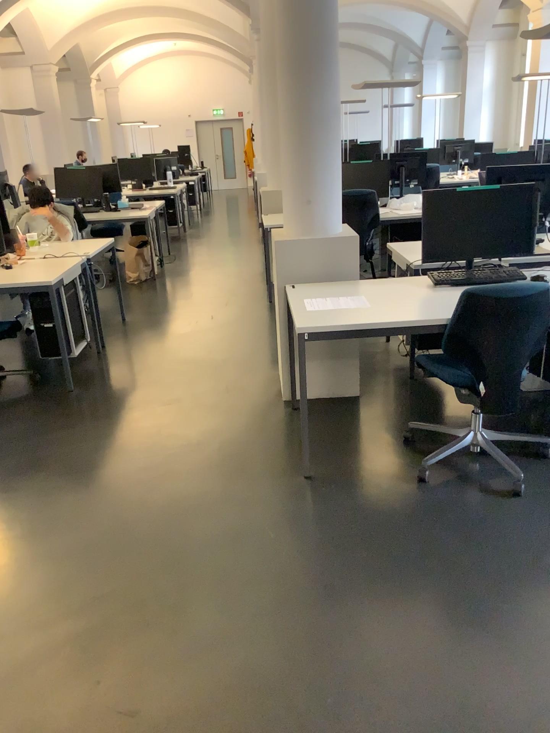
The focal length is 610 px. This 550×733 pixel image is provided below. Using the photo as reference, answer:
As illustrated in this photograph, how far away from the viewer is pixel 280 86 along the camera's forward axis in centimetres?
320

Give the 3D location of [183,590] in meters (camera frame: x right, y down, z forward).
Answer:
(-0.32, 0.81, 2.15)

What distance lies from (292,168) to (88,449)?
6.12 ft

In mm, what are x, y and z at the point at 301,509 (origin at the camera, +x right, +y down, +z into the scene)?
(114, 638, 2578)

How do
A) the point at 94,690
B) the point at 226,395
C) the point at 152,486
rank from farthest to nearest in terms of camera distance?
1. the point at 226,395
2. the point at 152,486
3. the point at 94,690

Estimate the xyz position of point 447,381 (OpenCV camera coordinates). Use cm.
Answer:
(77, 10, 272)

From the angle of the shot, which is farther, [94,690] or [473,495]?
[473,495]

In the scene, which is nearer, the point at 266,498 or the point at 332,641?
the point at 332,641

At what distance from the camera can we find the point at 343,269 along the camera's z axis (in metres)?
3.44

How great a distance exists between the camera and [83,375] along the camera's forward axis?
4.22 metres

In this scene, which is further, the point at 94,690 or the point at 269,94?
the point at 269,94

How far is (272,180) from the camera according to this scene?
11.2 ft

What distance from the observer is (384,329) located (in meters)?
2.56

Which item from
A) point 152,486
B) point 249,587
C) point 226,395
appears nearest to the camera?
point 249,587

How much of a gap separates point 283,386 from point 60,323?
1551 mm

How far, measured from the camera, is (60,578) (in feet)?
7.35

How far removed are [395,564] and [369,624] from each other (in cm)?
31

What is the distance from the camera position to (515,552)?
2230 millimetres

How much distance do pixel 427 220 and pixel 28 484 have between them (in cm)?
236

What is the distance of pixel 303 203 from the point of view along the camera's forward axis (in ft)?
11.1

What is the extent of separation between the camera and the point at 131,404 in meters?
3.73

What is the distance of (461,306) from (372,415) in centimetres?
105

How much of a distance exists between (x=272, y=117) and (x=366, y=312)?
1294 mm
